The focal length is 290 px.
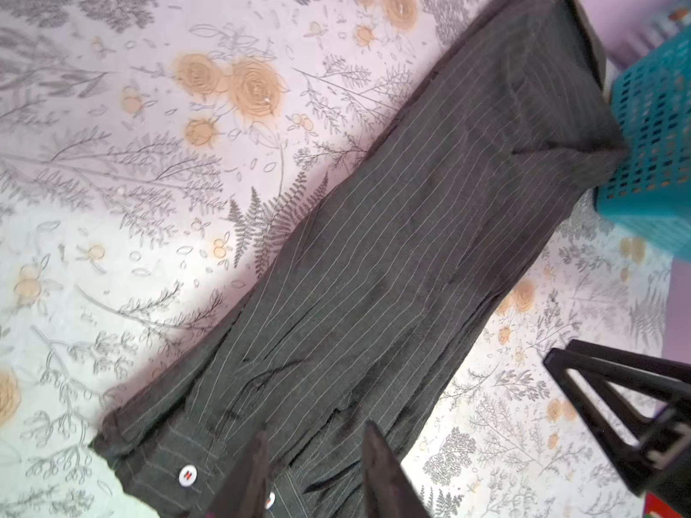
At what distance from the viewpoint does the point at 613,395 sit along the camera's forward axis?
0.755 feet

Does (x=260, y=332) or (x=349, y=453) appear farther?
(x=349, y=453)

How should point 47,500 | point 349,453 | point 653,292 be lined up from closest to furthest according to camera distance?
point 47,500, point 349,453, point 653,292

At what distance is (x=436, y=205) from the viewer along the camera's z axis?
30.4cm

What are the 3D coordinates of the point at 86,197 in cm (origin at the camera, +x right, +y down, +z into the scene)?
(-17.0, -3.8, 17.5)

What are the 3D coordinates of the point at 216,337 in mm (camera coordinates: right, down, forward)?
(-92, 52, 193)

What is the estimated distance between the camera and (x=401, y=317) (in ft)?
0.889

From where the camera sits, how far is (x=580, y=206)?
1.431 feet

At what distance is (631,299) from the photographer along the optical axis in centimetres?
49.8

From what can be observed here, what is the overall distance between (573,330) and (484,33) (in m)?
0.368

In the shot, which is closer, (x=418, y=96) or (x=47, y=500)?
(x=47, y=500)

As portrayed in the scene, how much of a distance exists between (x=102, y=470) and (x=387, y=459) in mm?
222

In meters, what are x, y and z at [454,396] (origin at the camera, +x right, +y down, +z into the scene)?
(0.118, 0.144, 0.327)

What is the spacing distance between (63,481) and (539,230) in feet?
1.616

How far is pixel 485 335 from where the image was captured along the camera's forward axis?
13.84 inches

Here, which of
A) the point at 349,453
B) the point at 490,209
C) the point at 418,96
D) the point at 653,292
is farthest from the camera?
the point at 653,292

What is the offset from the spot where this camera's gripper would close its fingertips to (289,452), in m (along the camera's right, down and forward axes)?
(-0.036, 0.093, 0.135)

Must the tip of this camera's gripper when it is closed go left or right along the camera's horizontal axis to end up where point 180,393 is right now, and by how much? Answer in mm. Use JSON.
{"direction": "left", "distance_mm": 105}

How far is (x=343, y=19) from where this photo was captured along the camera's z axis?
0.267 metres

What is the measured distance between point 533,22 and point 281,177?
1.101 ft

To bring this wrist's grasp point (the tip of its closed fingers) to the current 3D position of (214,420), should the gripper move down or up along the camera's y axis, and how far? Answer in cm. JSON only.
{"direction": "down", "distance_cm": 5.6}

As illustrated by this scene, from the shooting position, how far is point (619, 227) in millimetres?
480

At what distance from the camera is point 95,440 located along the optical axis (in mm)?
163

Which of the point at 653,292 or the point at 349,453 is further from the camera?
the point at 653,292

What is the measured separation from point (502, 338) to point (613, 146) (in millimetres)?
276

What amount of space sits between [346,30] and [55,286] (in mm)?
295

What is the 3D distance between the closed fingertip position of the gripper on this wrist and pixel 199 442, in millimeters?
153
